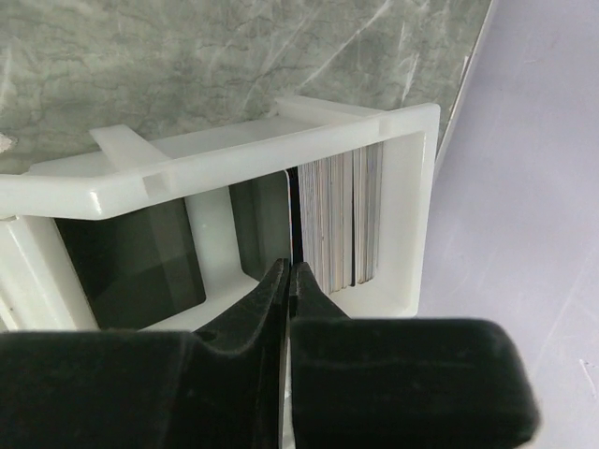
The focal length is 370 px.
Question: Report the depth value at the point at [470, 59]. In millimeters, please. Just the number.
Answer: 289

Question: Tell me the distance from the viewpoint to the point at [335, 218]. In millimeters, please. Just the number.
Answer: 182

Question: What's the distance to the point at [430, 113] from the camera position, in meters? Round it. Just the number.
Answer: 0.16

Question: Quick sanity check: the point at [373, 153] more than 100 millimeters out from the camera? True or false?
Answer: True.

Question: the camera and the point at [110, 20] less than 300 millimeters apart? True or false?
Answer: True.

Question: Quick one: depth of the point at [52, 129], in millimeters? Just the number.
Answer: 148

